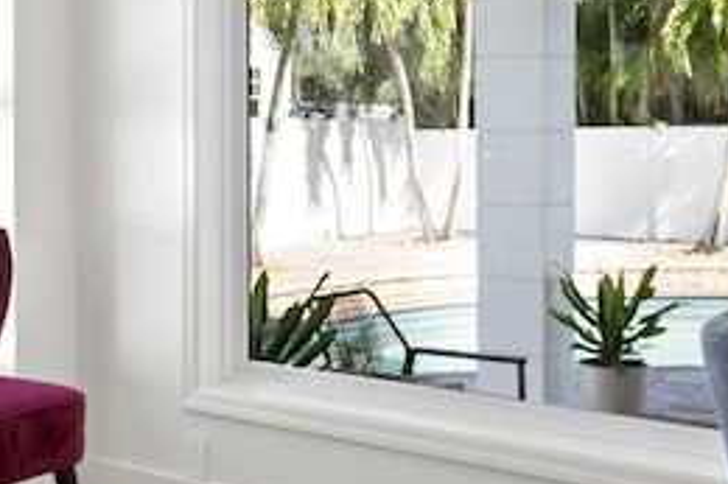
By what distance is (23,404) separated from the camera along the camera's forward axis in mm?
2787

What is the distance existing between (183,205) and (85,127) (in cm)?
47

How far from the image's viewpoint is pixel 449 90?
3075 mm

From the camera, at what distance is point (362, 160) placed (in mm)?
3258

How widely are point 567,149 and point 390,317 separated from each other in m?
0.73

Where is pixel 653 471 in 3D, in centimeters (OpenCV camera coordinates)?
(63, 49, 256)

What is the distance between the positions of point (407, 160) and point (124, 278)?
958mm

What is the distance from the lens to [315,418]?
10.0 feet

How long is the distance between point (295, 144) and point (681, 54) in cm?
116

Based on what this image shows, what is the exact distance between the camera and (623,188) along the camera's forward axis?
2.82 metres

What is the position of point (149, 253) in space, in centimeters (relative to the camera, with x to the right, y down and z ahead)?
(-65, 3, 334)

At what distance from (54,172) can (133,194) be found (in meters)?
0.27

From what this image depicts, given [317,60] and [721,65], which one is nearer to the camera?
[721,65]

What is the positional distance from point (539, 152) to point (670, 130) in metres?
0.34

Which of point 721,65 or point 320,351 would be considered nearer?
point 721,65

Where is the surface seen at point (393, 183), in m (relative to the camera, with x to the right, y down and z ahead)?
(0.08, -0.17, 3.20)

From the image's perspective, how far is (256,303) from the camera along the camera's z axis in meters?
3.41

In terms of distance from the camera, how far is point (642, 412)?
9.20ft

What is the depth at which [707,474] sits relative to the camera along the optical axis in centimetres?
252

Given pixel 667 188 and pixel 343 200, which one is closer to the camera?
pixel 667 188

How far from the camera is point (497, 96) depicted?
2.99 m
